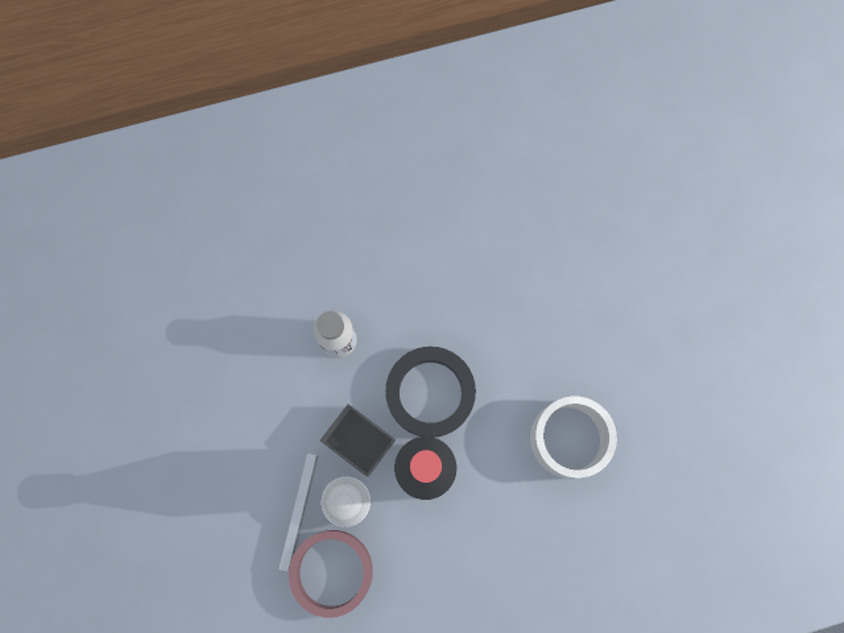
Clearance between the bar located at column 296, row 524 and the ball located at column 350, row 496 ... 2.0 centimeters
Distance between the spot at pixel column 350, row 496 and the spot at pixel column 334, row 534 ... 5.7 centimeters
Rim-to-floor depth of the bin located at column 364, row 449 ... 3.5 centimeters
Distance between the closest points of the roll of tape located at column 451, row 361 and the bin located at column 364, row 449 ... 1.7 centimeters
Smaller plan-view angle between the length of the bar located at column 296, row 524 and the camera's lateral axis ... 78 deg
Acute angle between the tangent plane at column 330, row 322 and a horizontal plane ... 0 deg
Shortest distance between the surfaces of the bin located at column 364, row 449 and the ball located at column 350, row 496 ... 0.8 centimeters
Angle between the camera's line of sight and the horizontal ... 78 deg
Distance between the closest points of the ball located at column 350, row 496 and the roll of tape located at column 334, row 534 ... 0.7 centimeters
